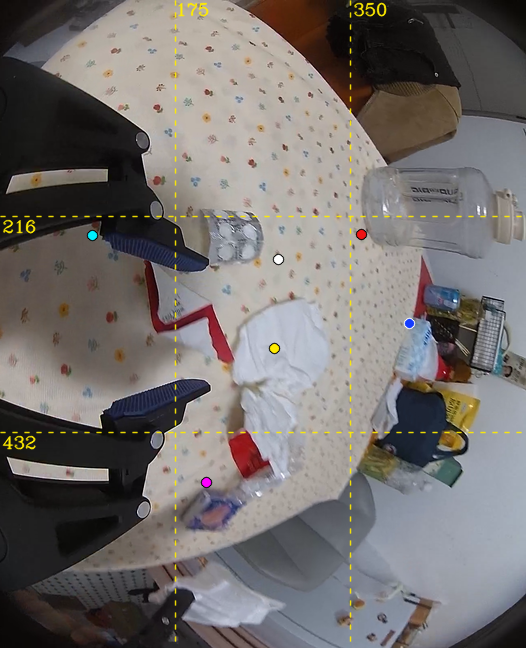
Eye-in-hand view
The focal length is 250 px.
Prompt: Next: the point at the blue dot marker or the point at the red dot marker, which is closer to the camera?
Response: The point at the red dot marker.

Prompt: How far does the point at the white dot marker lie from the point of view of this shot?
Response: 213 mm.

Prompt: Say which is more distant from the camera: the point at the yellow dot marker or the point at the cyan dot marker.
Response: The point at the yellow dot marker.

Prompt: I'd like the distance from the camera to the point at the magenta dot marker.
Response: 217 mm.

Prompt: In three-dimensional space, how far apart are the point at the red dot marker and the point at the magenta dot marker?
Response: 353 mm.

